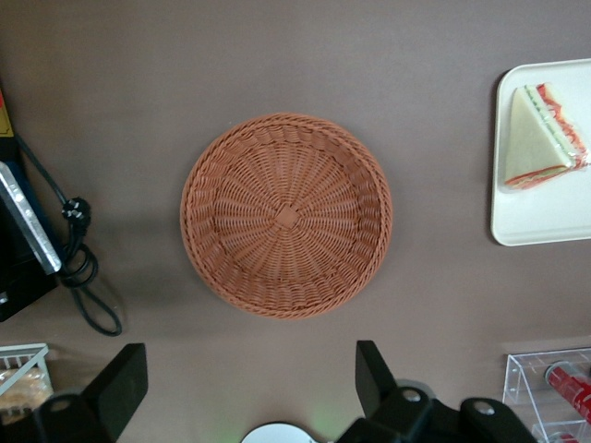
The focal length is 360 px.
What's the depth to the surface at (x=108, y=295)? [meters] Approximately 0.583 meters.
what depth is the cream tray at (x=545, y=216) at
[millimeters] Depth: 558 millimeters.
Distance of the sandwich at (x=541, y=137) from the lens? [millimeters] 466 millimeters.
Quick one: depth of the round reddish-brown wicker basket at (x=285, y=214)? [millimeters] The camera is 540 millimeters from the round reddish-brown wicker basket at (x=285, y=214).
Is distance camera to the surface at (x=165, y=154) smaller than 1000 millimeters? Yes
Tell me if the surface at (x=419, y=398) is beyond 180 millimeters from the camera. No
